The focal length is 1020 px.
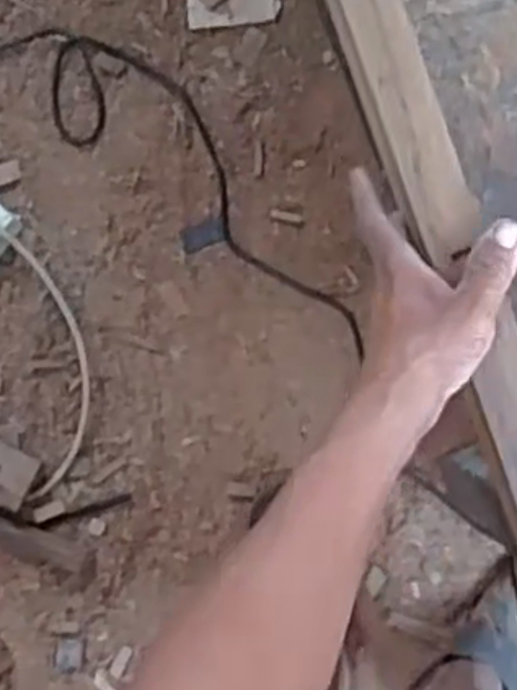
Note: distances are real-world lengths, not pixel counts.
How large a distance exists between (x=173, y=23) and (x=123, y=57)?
0.083 m

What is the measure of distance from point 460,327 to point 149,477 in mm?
863

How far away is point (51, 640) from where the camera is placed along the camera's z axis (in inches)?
53.87

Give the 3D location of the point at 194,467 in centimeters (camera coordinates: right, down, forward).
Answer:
(-8.2, 15.6, 135.0)

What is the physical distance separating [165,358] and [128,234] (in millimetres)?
172

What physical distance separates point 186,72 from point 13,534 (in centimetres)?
64.8

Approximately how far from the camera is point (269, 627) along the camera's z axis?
1.575 feet

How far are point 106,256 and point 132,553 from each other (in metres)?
0.386

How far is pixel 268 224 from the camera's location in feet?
4.358

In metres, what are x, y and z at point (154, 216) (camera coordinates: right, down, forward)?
(-0.139, -0.173, 1.349)

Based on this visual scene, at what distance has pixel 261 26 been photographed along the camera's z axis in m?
1.323

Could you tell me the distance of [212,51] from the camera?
1340 millimetres

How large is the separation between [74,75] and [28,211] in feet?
0.638

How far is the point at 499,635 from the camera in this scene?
1.224 meters

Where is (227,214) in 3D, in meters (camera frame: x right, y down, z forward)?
(-0.041, -0.175, 1.342)

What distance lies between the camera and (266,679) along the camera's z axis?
18.59 inches

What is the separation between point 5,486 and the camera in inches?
52.94

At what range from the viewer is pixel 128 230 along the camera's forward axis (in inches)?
53.17
